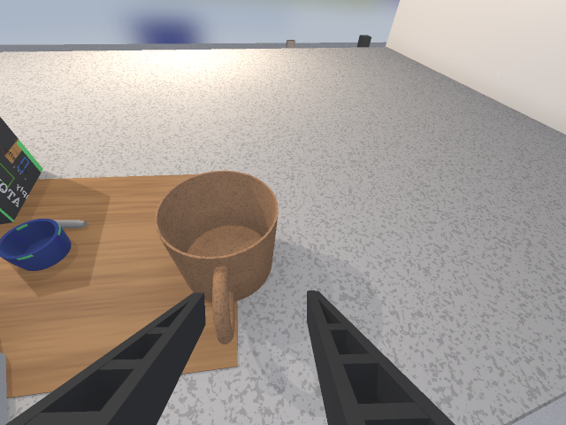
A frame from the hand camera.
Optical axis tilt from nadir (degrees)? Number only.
43

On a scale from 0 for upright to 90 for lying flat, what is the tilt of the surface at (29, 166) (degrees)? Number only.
0

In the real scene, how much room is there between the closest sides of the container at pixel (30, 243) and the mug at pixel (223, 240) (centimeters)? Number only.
10.7

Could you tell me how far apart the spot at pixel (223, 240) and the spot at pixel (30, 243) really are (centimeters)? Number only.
18.0

